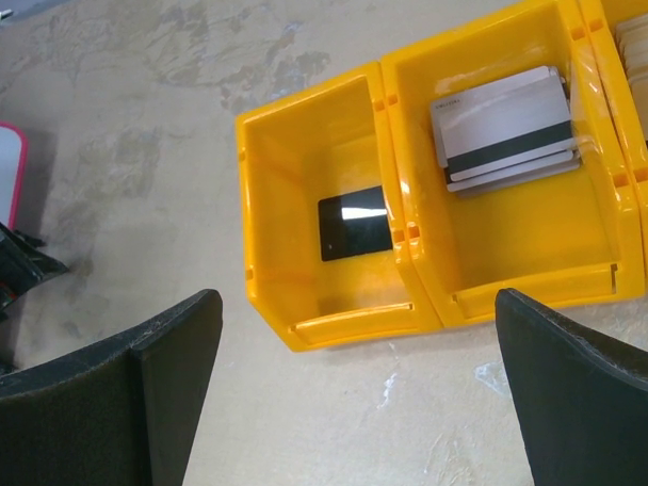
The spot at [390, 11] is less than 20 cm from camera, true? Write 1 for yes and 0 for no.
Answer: 0
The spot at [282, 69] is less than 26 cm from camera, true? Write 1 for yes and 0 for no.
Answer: 0
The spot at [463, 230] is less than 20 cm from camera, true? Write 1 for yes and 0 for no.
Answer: 0
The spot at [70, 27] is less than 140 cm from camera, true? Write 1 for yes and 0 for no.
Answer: 1
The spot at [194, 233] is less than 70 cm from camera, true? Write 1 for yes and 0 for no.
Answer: 1
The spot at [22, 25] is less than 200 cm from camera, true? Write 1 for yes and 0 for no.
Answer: 1
